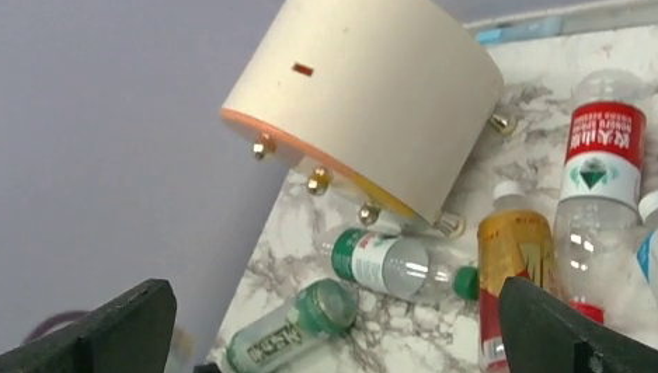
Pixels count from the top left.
At what distance from the camera does the spot at pixel (598,368) appear, in cm? No need to be exact. Tell me briefly.
Around 9 centimetres.
Depth reading at the spot at pixel (336,82), in cm? No need to be exact. Tell me briefly.
52 centimetres or so.
Is the camera more than 100 centimetres away from the spot at pixel (497,87)? Yes or no?
no
How far is the spot at pixel (575,150) from the spot at pixel (316,2), in cm? No need to be exact. Tell me briefly.
Somewhere around 26 centimetres.
Depth to the spot at pixel (316,2), please. I need it in cm. No need to be exact. Tell me briefly.
That's 56 centimetres.
What's nearer the camera in this picture, the spot at pixel (208,201) or the spot at pixel (639,3)? Tell me briefly.
The spot at pixel (639,3) is nearer.
